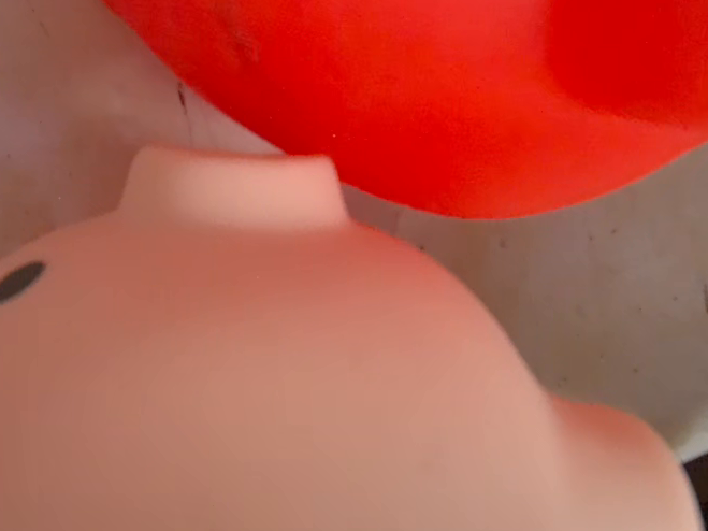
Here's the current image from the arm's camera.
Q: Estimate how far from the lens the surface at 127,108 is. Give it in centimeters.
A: 14.6 cm.
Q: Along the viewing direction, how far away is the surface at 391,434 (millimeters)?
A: 72 mm.
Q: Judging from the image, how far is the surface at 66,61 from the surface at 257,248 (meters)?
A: 0.084 m.
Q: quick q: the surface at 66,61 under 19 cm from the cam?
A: Yes.
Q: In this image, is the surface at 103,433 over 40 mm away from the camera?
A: Yes.
